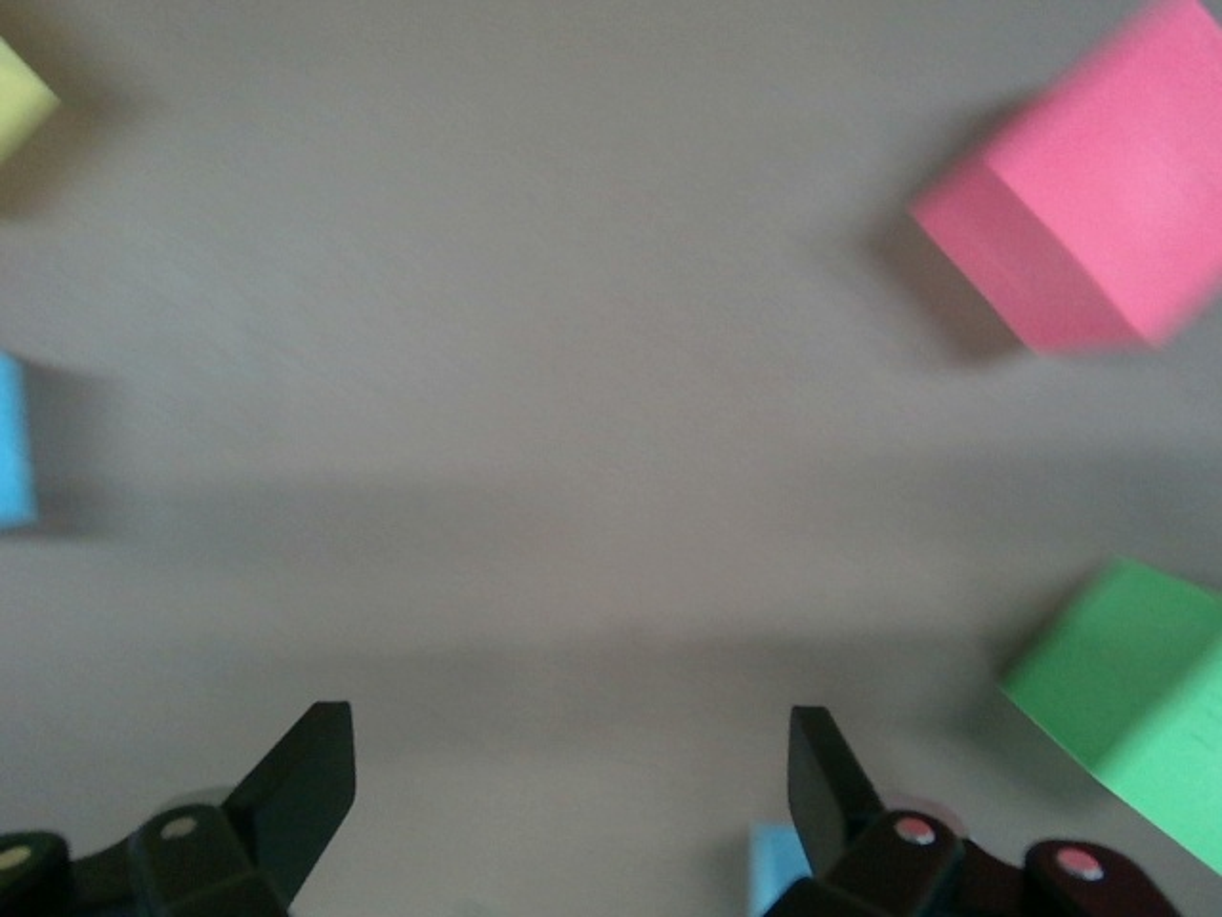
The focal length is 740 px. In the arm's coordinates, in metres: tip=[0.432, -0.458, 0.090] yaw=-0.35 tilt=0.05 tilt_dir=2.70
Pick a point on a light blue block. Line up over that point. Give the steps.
Light blue block: at (20, 511)
Spot straight below the gripper: (603, 619)
Error right in the image: about -0.215 m
Error up in the image: about 0.040 m
Image right, in the arm's axes = (cos(yaw), sin(yaw)) = (cos(-0.35), sin(-0.35)) = (0.939, -0.343)
Image up, in the arm's axes = (-sin(yaw), cos(yaw)) = (0.343, 0.939)
Move = error right * image right + error up * image up = -0.215 * (0.939, -0.343) + 0.040 * (0.343, 0.939) = (-0.188, 0.111) m
Target = tip + move = (0.432, -0.458) + (-0.188, 0.111) = (0.244, -0.347) m
Length of the move = sqrt((-0.188)^2 + 0.111^2) = 0.218 m
Lined up already (within 0.02 m)? 0.218 >= 0.02, so no
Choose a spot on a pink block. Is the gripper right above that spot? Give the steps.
Pink block: at (1083, 218)
Spot straight below the gripper: (603, 619)
Error right in the image: about 0.129 m
Error up in the image: about 0.120 m
Image right, in the arm's axes = (cos(yaw), sin(yaw)) = (cos(-0.35), sin(-0.35)) = (0.939, -0.343)
Image up, in the arm's axes = (-sin(yaw), cos(yaw)) = (0.343, 0.939)
Move = error right * image right + error up * image up = 0.129 * (0.939, -0.343) + 0.120 * (0.343, 0.939) = (0.162, 0.068) m
Target = tip + move = (0.432, -0.458) + (0.162, 0.068) = (0.594, -0.390) m
Length of the move = sqrt(0.162^2 + 0.068^2) = 0.176 m
Lined up (within 0.02 m)? 0.176 >= 0.02, so no
